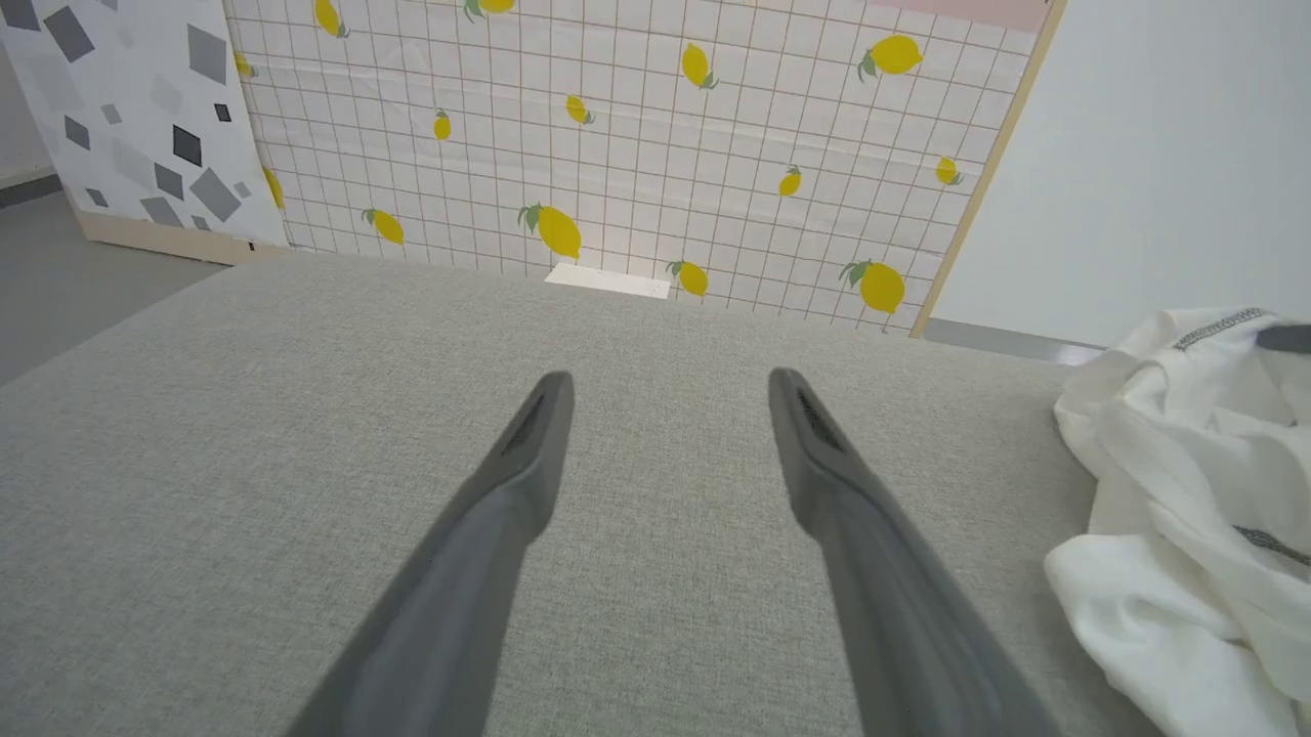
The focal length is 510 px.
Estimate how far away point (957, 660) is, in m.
0.06
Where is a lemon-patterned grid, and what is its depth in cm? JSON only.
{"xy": [703, 124], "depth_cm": 80.4}
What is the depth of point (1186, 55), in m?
0.78
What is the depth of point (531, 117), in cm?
83.9
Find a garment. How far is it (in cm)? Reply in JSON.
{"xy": [1181, 584], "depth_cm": 18.8}
